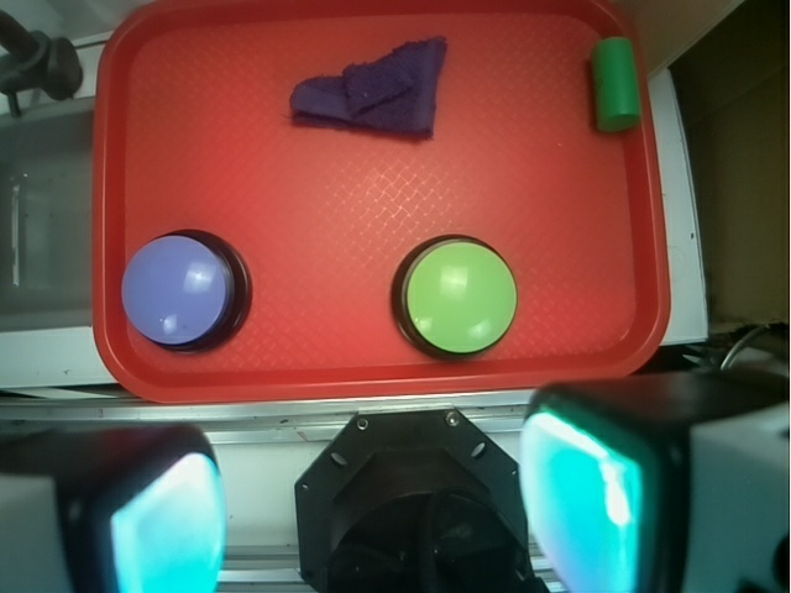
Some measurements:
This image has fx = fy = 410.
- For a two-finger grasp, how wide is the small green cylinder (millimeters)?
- 31mm
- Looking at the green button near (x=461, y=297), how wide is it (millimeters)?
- 72mm
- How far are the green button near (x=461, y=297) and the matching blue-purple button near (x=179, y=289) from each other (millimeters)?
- 183mm
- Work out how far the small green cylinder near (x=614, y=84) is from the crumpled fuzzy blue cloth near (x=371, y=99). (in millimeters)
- 179mm
